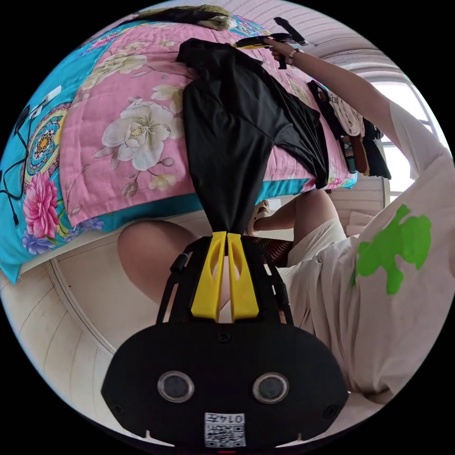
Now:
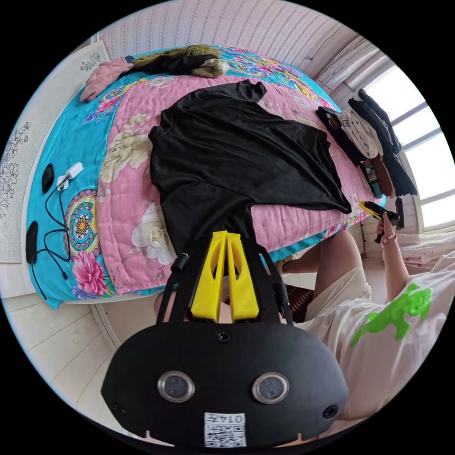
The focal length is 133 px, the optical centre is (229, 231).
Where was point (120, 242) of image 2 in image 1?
[85, 145]
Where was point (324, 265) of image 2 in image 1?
[302, 217]
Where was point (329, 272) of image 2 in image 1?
[308, 222]
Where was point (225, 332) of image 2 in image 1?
on the gripper
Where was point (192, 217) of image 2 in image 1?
[185, 117]
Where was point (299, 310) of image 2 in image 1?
[280, 258]
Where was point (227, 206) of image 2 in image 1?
[225, 117]
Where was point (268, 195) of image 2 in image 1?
[264, 123]
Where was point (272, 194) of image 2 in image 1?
[267, 124]
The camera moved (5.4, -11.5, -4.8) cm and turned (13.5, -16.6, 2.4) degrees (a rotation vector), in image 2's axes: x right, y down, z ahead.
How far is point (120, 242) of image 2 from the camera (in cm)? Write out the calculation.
In image 1: (85, 145)
Lens distortion: too large to triangulate
Depth ≈ 23.4 cm
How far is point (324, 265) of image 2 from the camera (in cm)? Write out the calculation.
In image 1: (302, 217)
Lens distortion: too large to triangulate
Depth ≈ 47.5 cm
